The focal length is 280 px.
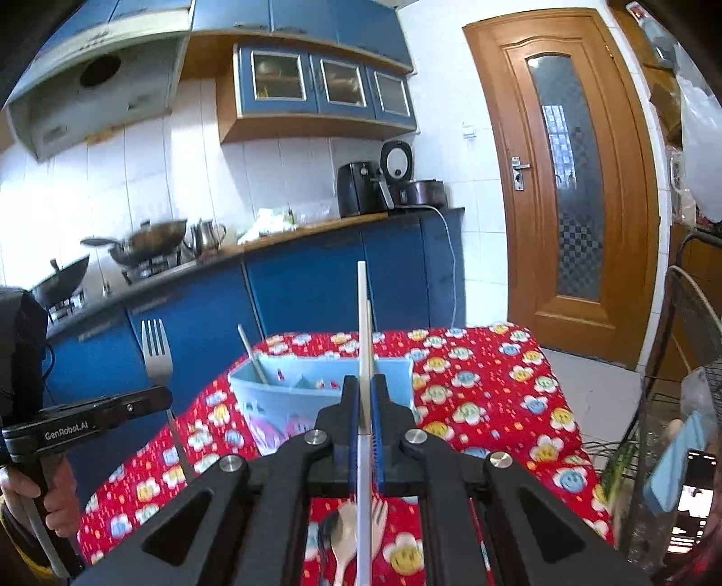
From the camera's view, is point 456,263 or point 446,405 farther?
point 456,263

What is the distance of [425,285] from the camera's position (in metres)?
1.355

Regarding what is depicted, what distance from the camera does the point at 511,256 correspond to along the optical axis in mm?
1315

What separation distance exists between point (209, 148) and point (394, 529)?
1453 millimetres

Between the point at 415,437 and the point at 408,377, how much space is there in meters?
0.178

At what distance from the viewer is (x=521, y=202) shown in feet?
3.807

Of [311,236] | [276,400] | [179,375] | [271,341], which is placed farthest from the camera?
[311,236]

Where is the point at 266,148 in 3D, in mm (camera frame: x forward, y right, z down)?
(1167, -482, -836)

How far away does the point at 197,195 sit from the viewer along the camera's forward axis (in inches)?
39.80

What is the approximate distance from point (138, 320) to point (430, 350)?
0.730 meters

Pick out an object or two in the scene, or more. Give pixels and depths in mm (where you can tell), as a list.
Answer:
- wooden door [569,179]: 925 mm
- metal fork [157,355]: 172 mm
- pale spoon [345,542]: 170 mm
- white chopstick [362,325]
- counter [320,227]: 873 mm
- wok [155,239]: 673 mm

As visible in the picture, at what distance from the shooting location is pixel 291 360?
1.000ft

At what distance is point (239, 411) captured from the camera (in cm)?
37.9

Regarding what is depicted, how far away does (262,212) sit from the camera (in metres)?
0.905

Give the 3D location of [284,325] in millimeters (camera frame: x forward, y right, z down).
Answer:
(882, -253, 41)

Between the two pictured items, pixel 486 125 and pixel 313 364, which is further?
pixel 486 125

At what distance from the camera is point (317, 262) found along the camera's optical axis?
922 mm

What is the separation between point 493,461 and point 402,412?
40mm
